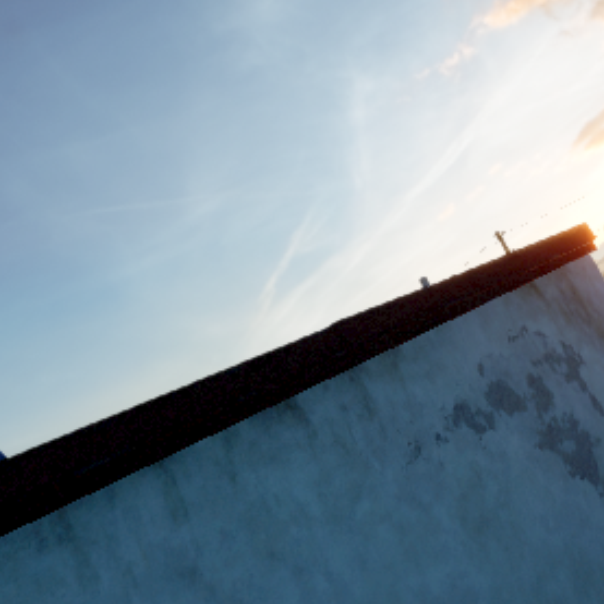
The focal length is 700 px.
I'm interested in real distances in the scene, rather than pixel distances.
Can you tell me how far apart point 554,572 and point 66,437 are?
2.99 metres

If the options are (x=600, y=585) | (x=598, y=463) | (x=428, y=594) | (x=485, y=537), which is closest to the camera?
(x=428, y=594)

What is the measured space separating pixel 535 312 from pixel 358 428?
2.01 metres

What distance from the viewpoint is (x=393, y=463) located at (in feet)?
13.7

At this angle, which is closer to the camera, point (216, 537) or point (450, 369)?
point (216, 537)

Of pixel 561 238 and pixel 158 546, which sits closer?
pixel 158 546

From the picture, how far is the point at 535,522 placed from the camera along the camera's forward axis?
4535 mm

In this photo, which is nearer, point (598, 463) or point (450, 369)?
point (450, 369)

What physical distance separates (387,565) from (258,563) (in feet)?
2.41

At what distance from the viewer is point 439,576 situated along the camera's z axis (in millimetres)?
4051

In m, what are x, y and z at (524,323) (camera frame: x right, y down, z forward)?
(1.71, 0.15, 5.23)

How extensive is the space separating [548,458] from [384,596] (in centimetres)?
161

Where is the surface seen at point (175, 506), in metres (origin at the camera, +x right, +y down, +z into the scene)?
(-0.53, 0.88, 3.50)

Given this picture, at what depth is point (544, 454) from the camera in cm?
480

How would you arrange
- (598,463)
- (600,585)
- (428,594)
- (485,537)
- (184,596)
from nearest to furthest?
1. (184,596)
2. (428,594)
3. (485,537)
4. (600,585)
5. (598,463)

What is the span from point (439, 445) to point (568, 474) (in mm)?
1112

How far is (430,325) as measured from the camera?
4658mm

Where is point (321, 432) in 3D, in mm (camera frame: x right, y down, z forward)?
(143, 673, 4019)

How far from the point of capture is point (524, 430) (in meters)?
4.80

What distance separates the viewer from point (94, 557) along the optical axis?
129 inches

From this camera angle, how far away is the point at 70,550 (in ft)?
10.6

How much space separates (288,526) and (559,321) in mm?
2866

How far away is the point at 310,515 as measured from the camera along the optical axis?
3.81 meters
